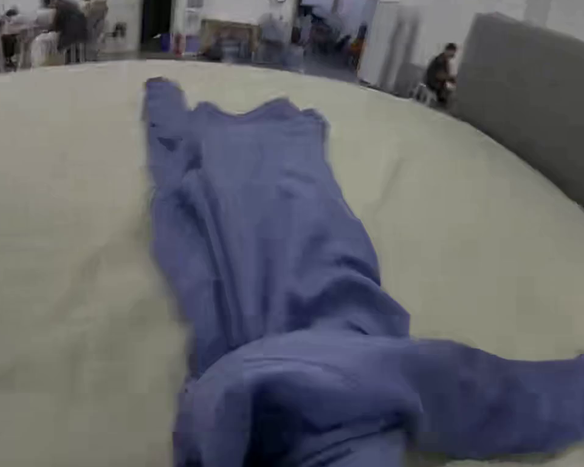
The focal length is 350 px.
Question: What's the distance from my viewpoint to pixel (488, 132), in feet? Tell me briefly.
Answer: Seen from the camera, pixel (488, 132) lies at a depth of 3.9 ft.

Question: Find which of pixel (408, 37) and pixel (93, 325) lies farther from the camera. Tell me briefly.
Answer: Comparing pixel (93, 325) and pixel (408, 37), the more distant object is pixel (408, 37).

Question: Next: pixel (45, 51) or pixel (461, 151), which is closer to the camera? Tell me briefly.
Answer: Measured from the camera, the closer of pixel (45, 51) and pixel (461, 151) is pixel (461, 151).

